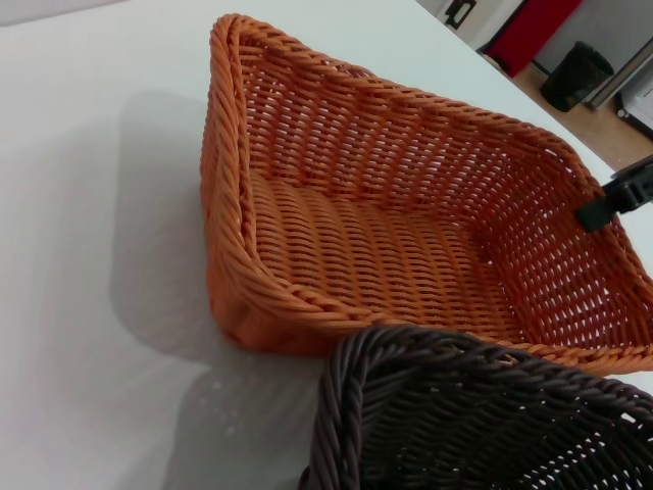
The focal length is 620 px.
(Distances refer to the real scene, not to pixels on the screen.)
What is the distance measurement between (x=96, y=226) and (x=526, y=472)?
0.288m

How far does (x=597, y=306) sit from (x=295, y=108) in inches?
9.88

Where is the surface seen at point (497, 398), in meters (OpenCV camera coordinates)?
(0.086, 0.073, 0.303)

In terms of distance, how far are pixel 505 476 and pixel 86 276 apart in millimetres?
263

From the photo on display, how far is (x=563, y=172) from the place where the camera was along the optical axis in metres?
0.470

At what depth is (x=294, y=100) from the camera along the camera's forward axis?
42.6 centimetres

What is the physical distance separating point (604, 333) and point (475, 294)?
9.5 cm

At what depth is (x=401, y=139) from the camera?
45.8cm

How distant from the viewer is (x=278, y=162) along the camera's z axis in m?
0.455

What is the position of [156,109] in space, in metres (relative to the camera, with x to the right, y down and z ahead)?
(-0.121, -0.102, 0.463)

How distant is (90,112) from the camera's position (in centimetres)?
42.8

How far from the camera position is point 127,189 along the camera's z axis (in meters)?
0.404

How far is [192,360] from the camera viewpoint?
0.352m

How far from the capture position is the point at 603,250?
43.9cm

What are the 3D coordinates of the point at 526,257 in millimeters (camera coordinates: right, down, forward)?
(163, 8, 492)

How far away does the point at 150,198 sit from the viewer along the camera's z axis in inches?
16.10

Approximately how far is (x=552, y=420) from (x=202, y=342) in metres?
0.194

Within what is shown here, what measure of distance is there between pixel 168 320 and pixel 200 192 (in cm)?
10.2
